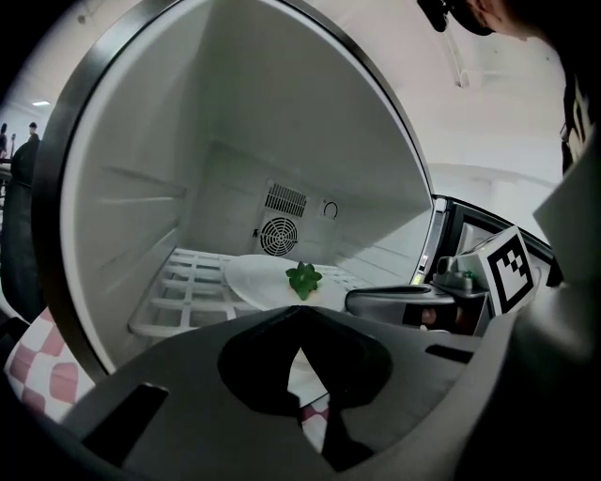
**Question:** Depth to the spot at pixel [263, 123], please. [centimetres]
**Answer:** 13.1cm.

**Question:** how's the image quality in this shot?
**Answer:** it's a bit soft and heavily warped by a fisheye lens, with dark corners but enough light to see by.

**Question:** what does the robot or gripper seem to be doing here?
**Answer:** it seems to be putting something into a small fridge or taking it out.

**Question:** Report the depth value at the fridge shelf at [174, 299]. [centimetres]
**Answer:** 8.9cm.

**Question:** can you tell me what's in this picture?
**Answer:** a wide-angle view past a dark gripper into an open mini fridge, where a white plate with something green and leafy on it sits on a white rack.

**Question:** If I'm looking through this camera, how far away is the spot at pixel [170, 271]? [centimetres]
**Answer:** 12.0cm.

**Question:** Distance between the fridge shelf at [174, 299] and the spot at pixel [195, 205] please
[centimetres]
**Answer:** 15.6cm.

